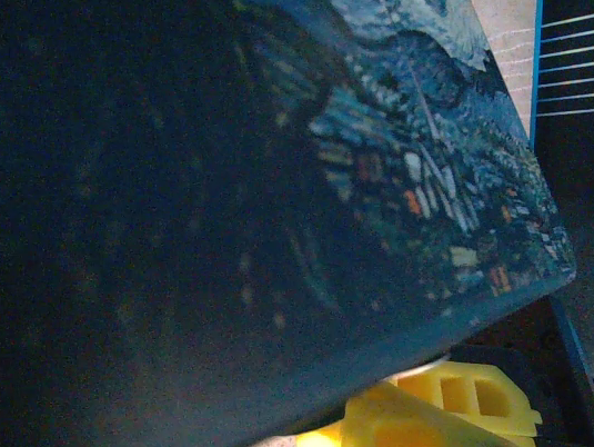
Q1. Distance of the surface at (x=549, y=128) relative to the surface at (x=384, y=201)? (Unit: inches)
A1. 24.5

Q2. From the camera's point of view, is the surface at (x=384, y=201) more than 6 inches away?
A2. No.

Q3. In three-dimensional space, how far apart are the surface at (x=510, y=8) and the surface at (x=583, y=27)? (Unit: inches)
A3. 7.1

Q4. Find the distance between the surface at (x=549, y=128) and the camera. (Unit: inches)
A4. 23.2

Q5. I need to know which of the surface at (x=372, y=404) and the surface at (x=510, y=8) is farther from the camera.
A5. surface at (x=510, y=8)

